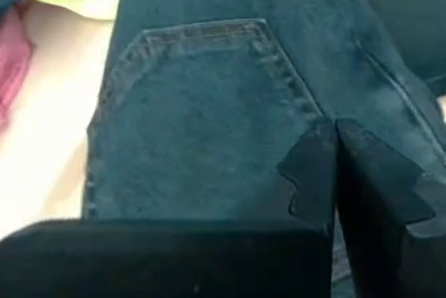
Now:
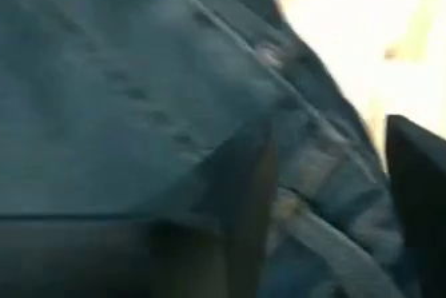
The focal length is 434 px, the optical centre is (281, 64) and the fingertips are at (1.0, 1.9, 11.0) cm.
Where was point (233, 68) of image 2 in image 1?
[427, 162]
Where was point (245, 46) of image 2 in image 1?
[439, 148]
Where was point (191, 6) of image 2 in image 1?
[403, 102]
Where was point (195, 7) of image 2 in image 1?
[406, 104]
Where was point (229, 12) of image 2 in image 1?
[429, 115]
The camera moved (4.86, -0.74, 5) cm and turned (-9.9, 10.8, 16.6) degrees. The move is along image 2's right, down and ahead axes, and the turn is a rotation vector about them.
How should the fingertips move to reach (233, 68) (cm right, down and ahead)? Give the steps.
Match in image 1: (427, 162)
Lens distortion: small
Corrected for the turn = (427, 162) rotated by (9.9, -10.8, -16.6) degrees = (350, 52)
Shift in x = 350 - 233 = 117 px
Pixels from centre = 350 - 281 = 69 px
Depth = (focal length × move right - pixels from centre × move ahead) / shift = (434 × 4.86 - 69 × 5) / 117 = (2109.24 - 345) / 117 = 1764.24 / 117 = 15.1 cm
Right of the camera = (x - centre x) × depth / focal length = (233 - 281) × 15.1 / 434 = -1.7 cm
Down from the camera = (y - centre y) × depth / focal length = (68 - 64) × 15.1 / 434 = 0.1 cm
From the fingertips = (right, down, depth) - fingertips = (-1.7, 0.1, 15.1) - (1.0, 1.9, 11.0) = (-2.7, -1.8, 4.1) cm
Is that point where the fingertips would close? no
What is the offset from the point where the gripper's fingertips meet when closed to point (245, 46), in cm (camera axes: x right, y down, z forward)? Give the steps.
Match in image 1: (439, 148)
Lens distortion: small
Corrected for the turn = (439, 148) rotated by (9.9, -10.8, -16.6) degrees = (357, 36)
Shift in x = 357 - 245 = 112 px
Pixels from centre = 357 - 281 = 76 px
Depth = (focal length × move right - pixels from centre × move ahead) / shift = (434 × 4.86 - 76 × 5) / 112 = (2109.24 - 380) / 112 = 1729.24 / 112 = 15.4 cm
Right of the camera = (x - centre x) × depth / focal length = (245 - 281) × 15.4 / 434 = -1.3 cm
Down from the camera = (y - centre y) × depth / focal length = (46 - 64) × 15.4 / 434 = -0.6 cm
From the fingertips = (right, down, depth) - fingertips = (-1.3, -0.6, 15.4) - (1.0, 1.9, 11.0) = (-2.3, -2.5, 4.4) cm
Is that point where the fingertips would close? no
